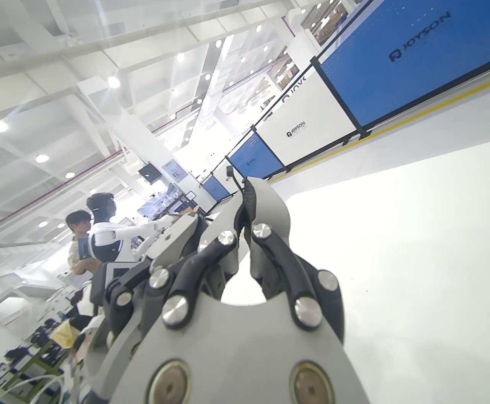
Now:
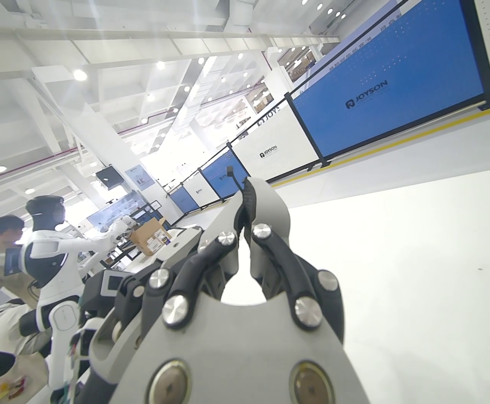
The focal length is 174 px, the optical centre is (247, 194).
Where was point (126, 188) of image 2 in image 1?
[164, 181]
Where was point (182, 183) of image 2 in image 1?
[212, 172]
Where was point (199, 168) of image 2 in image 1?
[226, 156]
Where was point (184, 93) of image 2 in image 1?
[206, 82]
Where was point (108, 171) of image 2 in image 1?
[148, 168]
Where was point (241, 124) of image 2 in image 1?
[265, 105]
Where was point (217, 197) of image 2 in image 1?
hidden
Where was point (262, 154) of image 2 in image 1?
[289, 133]
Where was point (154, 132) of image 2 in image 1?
[182, 126]
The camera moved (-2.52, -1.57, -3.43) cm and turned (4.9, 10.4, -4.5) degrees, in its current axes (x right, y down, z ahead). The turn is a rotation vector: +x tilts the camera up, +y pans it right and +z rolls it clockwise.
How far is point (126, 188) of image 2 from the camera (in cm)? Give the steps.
Match in image 1: (164, 181)
Lens distortion: small
Corrected for the turn = (164, 181) rotated by (-4.9, -10.4, 4.5) degrees = (122, 187)
Disparity in x = 122 − 126 = -4 px, too small to triangulate
Depth ≈ 406.6 cm
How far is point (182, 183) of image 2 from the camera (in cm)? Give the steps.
Match in image 1: (212, 172)
Lens distortion: small
Corrected for the turn = (212, 172) rotated by (-4.9, -10.4, 4.5) degrees = (179, 182)
Disparity in x = 179 − 182 = -3 px, too small to triangulate
Depth ≈ 445.3 cm
